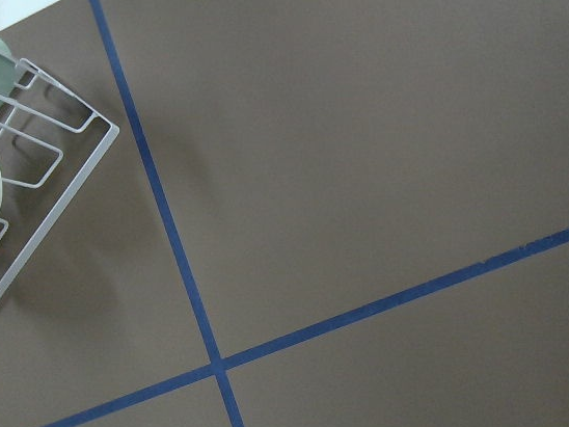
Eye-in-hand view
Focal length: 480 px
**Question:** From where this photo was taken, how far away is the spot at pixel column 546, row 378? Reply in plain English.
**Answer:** It's roughly 14.3 inches from the lens.

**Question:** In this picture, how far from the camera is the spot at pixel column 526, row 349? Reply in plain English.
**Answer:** Depth: 14.4 inches.

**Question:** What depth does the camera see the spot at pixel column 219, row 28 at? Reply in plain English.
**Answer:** It's roughly 16.9 inches from the lens.

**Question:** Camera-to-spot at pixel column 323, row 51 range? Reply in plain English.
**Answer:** The camera is 16.1 inches from the spot at pixel column 323, row 51.

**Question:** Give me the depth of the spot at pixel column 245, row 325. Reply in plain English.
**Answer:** The camera is 16.2 inches from the spot at pixel column 245, row 325.

